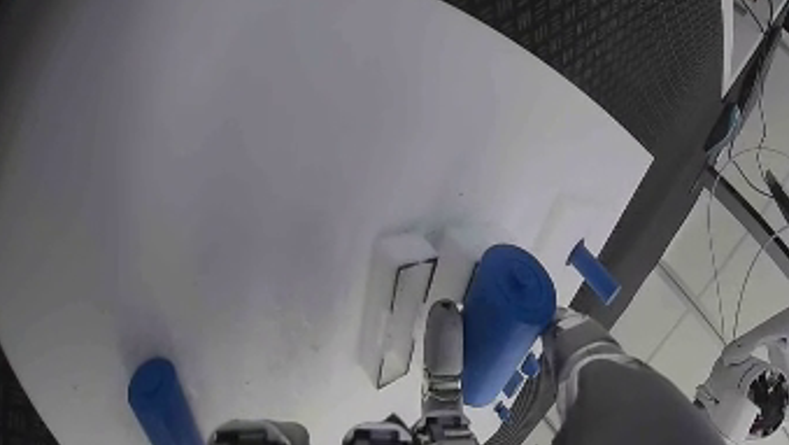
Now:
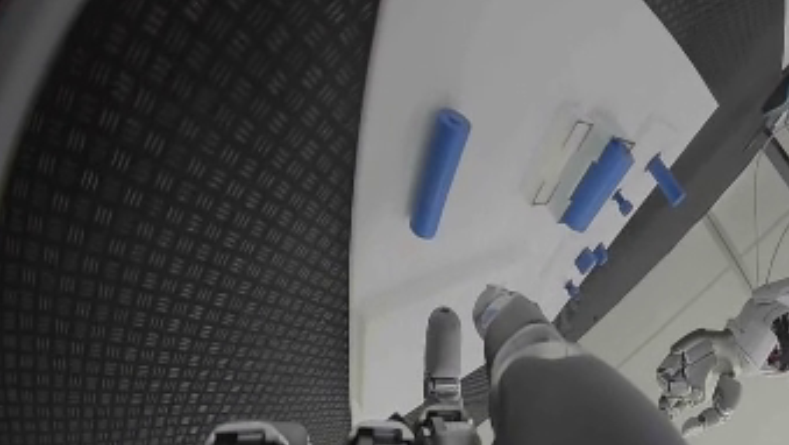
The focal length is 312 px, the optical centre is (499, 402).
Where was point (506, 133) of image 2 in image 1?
[294, 325]
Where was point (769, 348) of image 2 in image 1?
[749, 421]
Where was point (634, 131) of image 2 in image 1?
[536, 227]
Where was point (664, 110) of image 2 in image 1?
[578, 186]
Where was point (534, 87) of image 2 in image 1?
[310, 245]
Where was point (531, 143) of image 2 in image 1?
[351, 313]
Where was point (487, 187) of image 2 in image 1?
[304, 391]
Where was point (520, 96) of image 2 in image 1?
[289, 270]
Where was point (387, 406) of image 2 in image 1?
out of view
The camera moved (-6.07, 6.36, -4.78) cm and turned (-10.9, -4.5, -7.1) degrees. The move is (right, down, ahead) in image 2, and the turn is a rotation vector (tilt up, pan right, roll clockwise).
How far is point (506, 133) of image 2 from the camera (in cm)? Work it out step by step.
Match in image 1: (294, 325)
Lens distortion: too large to triangulate
Estimated depth ~ 13.6 cm
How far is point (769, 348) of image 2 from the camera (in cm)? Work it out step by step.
Match in image 1: (749, 421)
Lens distortion: too large to triangulate
Estimated depth ~ 33.8 cm
